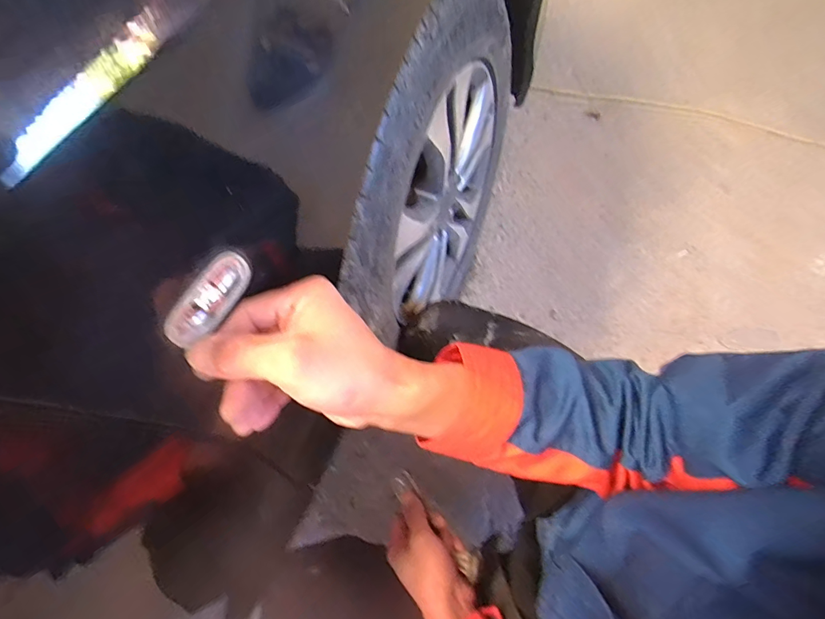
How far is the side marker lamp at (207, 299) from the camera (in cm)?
25.8
